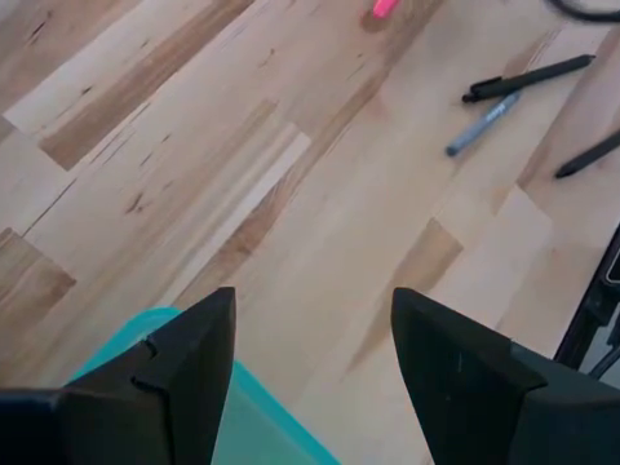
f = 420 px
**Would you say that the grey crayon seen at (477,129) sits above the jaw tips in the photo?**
Yes.

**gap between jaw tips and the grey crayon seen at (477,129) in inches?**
Distance is 9.9 inches.

